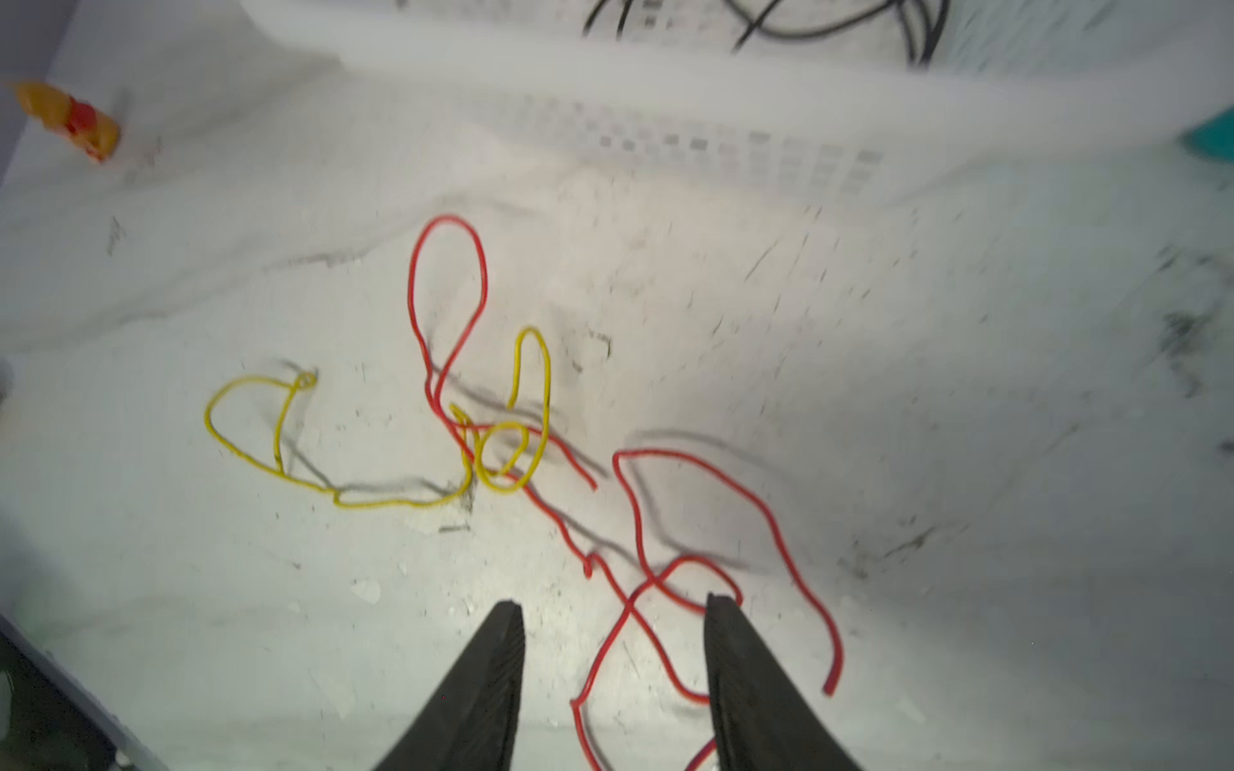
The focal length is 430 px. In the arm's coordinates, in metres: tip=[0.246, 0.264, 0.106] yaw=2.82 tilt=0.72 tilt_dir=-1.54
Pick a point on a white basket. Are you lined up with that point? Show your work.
White basket: pixel (812, 121)
Going straight down, the gripper lands at: (668, 547)
Gap right in the image ~ 0.048 m
Gap up in the image ~ 0.095 m
Image right, in the arm's axes = (cos(yaw), sin(yaw)) = (cos(2.82), sin(2.82)) = (-0.949, 0.316)
Image up, in the arm's axes = (-sin(yaw), cos(yaw)) = (-0.316, -0.949)
Move = gap right * image right + gap up * image up = 0.048 * (-0.949, 0.316) + 0.095 * (-0.316, -0.949) = (-0.076, -0.075) m
New position = tip + move = (0.246, 0.264) + (-0.076, -0.075) = (0.170, 0.189) m
Length of the move = sqrt((-0.076)**2 + (-0.075)**2) = 0.107 m
Lined up (within 0.02 m)? 0.107 >= 0.02, so no
